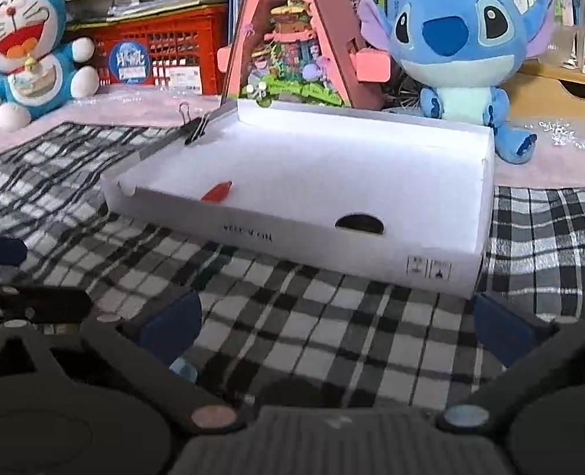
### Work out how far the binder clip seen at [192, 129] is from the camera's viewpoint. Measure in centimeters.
44.3

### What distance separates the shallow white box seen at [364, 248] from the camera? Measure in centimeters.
25.8

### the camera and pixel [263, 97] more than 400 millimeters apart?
Yes

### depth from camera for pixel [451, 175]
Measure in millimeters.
374

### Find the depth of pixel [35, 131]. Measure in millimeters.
574

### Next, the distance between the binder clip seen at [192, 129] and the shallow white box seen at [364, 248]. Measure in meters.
0.266

